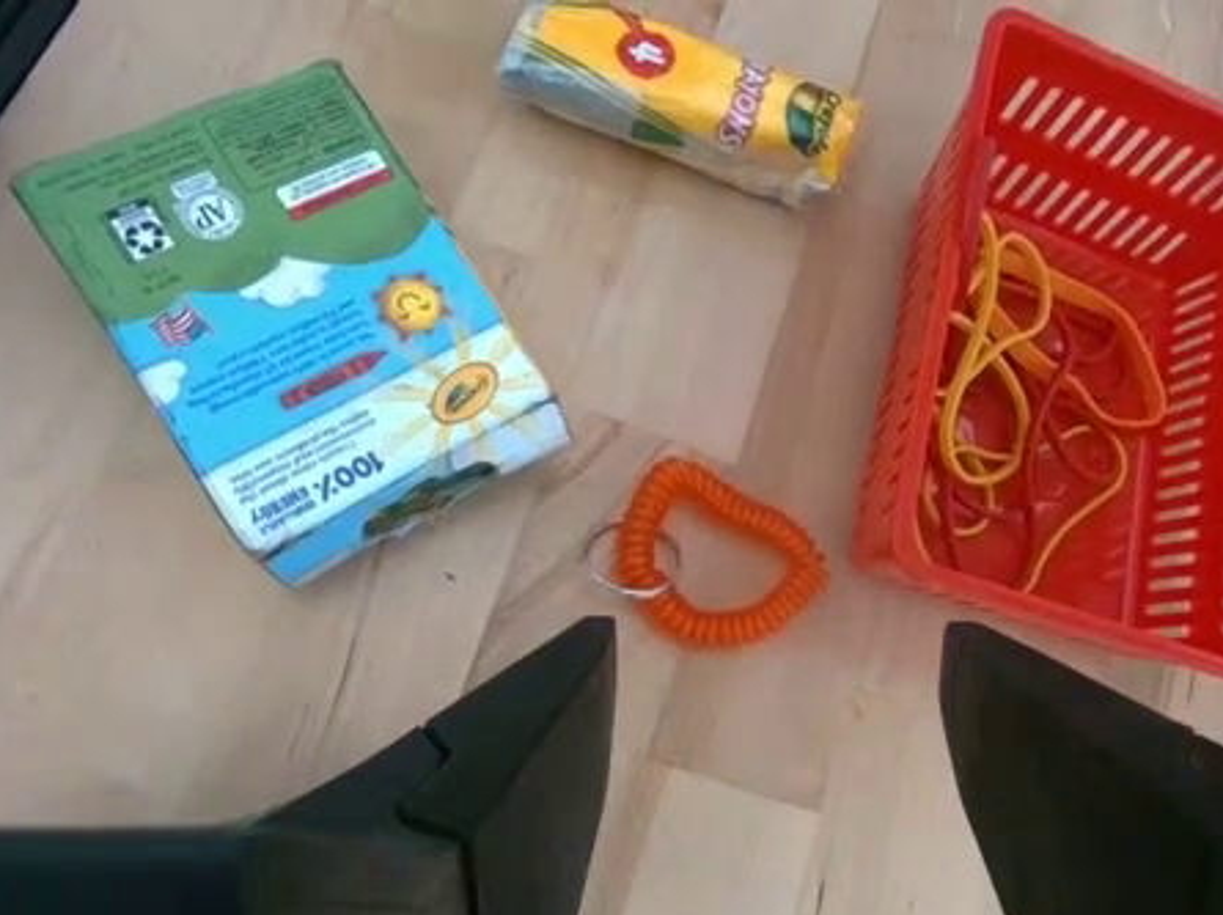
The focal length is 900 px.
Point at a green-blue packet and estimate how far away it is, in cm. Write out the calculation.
Pixel: (325, 303)
Endpoints: (169, 116), (425, 514)
Apparent size = sqrt((425 - 169)^2 + (514 - 116)^2) = 473 px
Physical size: about 10.3 cm
Depth = focal length * physical size / apparent size = 900 * 10.3 / 473 = 19.6 cm
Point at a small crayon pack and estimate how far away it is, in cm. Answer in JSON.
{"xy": [677, 100], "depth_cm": 23.3}
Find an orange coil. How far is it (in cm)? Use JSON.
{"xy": [721, 550], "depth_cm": 23.2}
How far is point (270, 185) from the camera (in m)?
0.197
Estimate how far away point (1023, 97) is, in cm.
24.4
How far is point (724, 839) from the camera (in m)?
0.215
